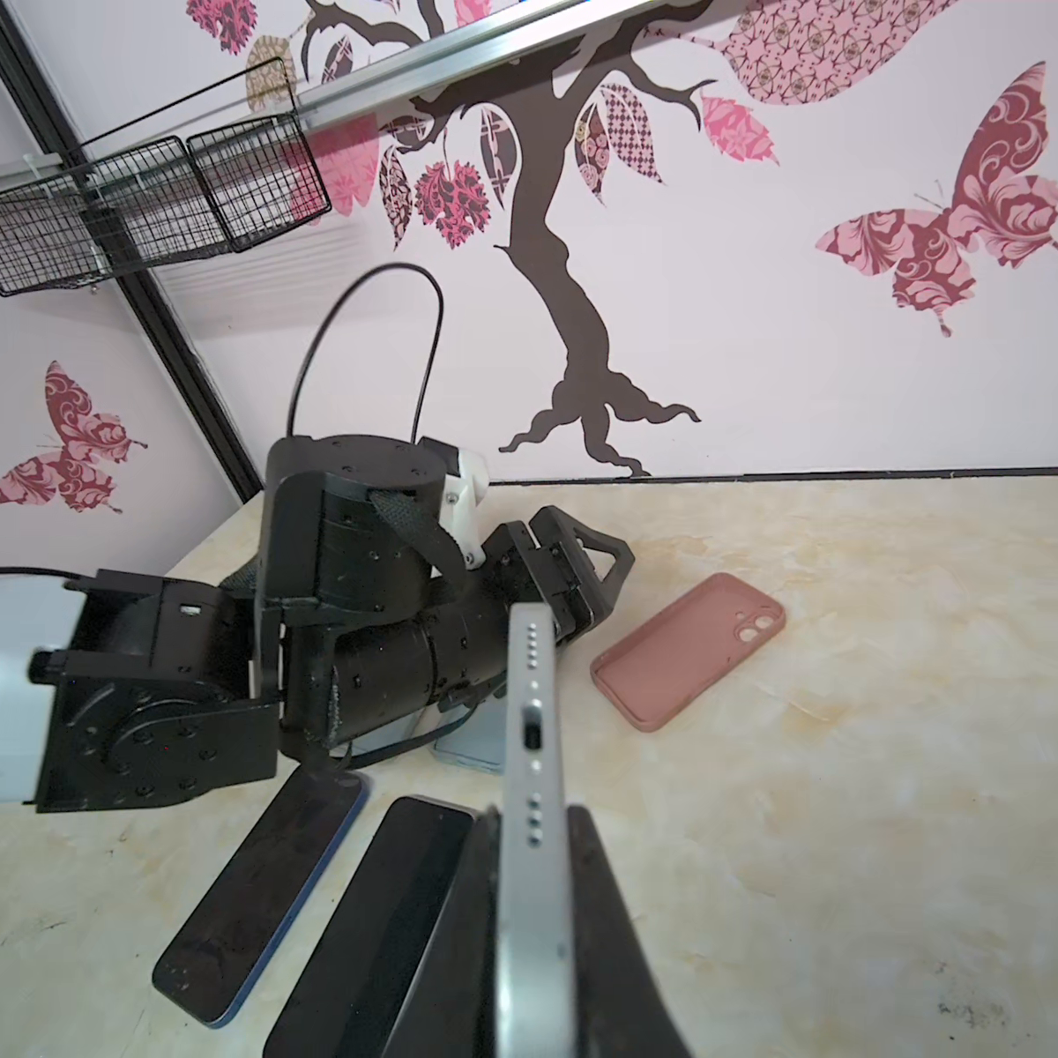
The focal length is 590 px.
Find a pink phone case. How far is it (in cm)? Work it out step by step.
Location: (724, 619)
Opposite edges: (660, 611), (716, 680)
Size in pixels = √((716 − 660)² + (680 − 611)²) = 89 px
Actual size ≈ 7.3 cm
Depth = focal length × actual size / size in pixels = 590 × 7.3 / 89 = 48.4 cm
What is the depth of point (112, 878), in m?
0.43
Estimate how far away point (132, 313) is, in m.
0.82
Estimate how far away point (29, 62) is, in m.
0.69
